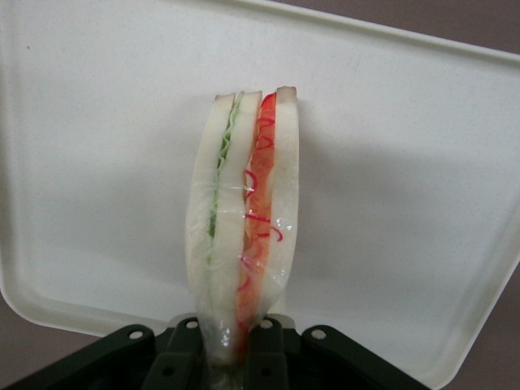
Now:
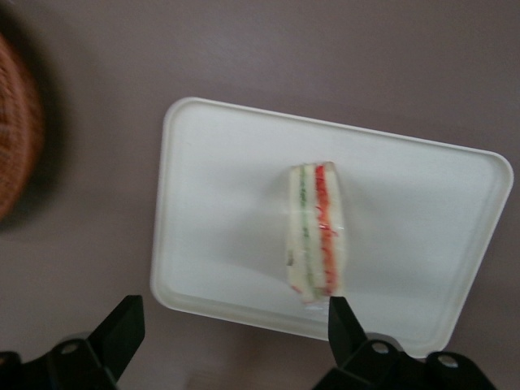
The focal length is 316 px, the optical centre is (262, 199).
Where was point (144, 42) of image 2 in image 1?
out of view
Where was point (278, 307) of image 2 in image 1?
hidden
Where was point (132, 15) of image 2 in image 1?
out of view
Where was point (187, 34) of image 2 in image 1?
out of view
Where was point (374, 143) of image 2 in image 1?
[354, 50]
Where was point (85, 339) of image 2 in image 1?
on the gripper
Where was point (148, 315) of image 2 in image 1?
[6, 333]
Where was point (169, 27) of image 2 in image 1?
out of view
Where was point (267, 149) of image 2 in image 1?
[167, 59]
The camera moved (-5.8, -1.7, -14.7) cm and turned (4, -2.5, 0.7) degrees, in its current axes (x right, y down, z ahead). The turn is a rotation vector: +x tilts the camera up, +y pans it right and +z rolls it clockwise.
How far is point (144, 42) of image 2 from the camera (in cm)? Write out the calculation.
In image 1: out of view, so can't triangulate
Depth by eye ≈ 33.4 cm
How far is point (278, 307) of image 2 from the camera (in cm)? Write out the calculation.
In image 1: hidden, so can't triangulate
Depth by eye ≈ 40.4 cm
